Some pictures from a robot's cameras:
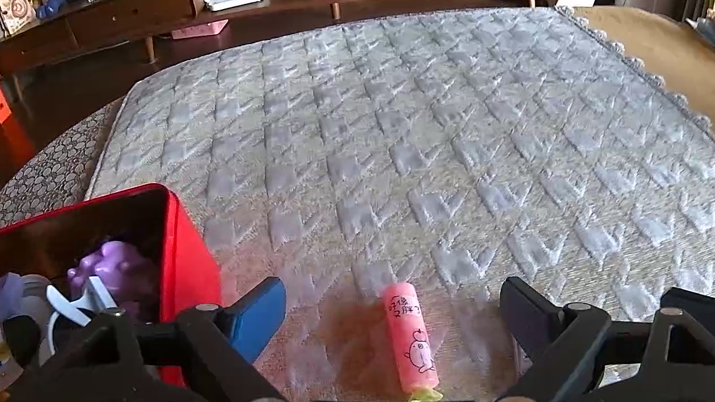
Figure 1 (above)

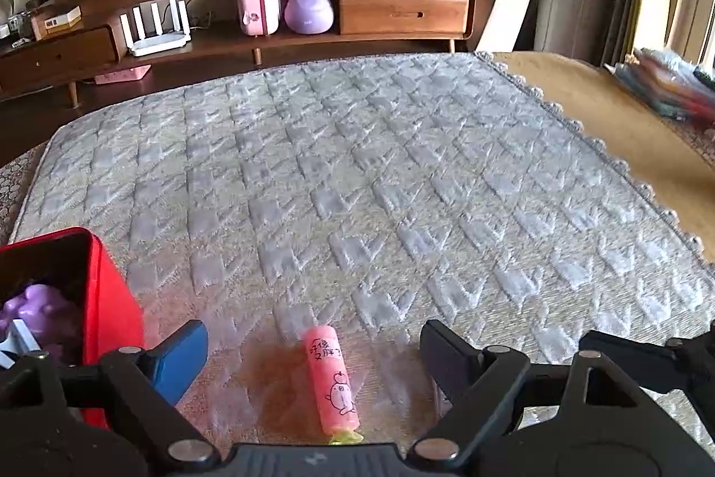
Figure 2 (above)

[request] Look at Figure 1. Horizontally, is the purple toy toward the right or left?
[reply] left
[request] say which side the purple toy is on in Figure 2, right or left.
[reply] left
